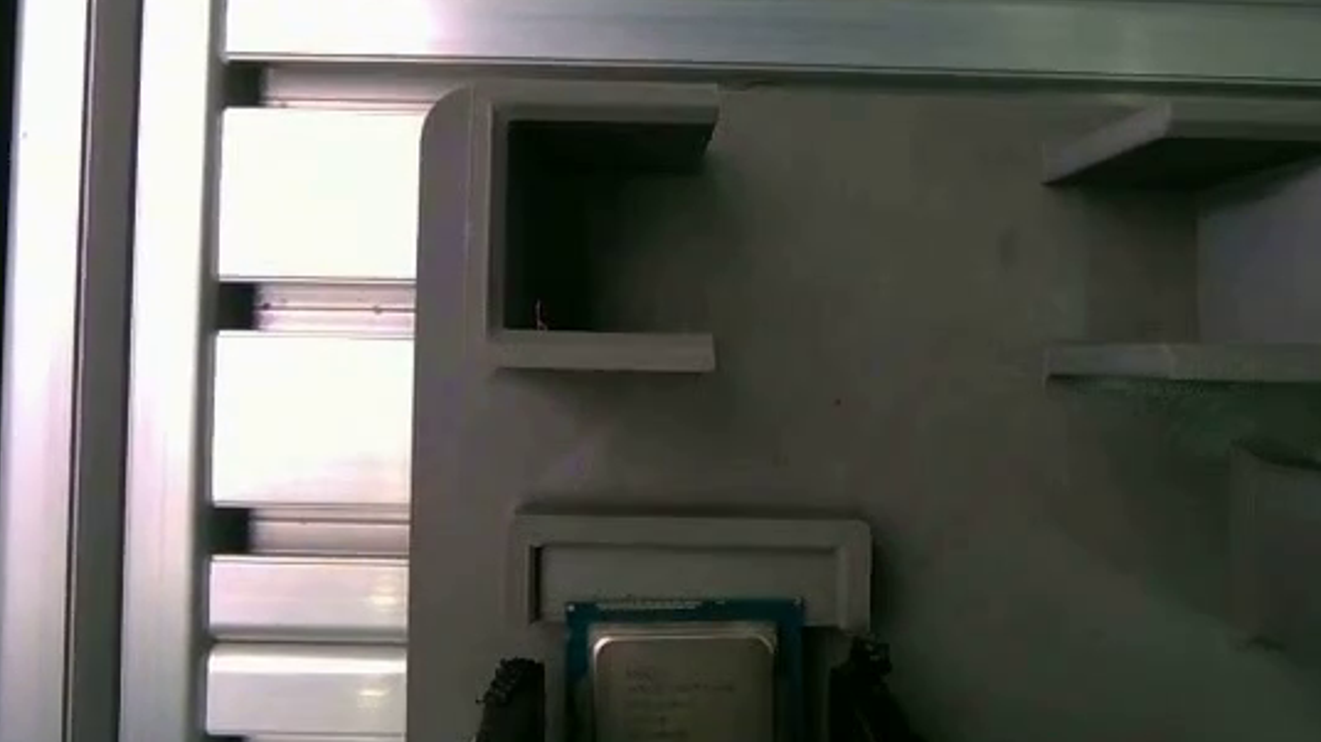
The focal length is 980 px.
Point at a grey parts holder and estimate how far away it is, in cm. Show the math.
Position in the image: (1270, 200)
Edges: (1227, 99), (1227, 380)
Size in pixels = 380 − 99 = 281 px
Real size ≈ 3.9 cm
Distance = focal length × real size ÷ size in pixels = 980 × 3.9 ÷ 281 = 13.6 cm
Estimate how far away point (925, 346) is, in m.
0.17
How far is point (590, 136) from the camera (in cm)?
14.1
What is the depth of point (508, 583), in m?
0.16
